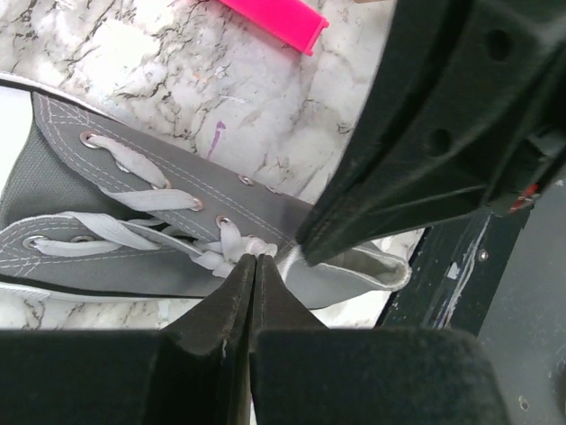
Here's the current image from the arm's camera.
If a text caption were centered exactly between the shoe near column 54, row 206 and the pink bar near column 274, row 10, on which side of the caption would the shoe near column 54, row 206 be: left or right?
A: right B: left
B
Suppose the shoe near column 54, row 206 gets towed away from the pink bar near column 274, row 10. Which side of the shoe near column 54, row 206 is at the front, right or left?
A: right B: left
B
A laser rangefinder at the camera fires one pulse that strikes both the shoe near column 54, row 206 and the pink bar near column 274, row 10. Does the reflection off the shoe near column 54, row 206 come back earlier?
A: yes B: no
A
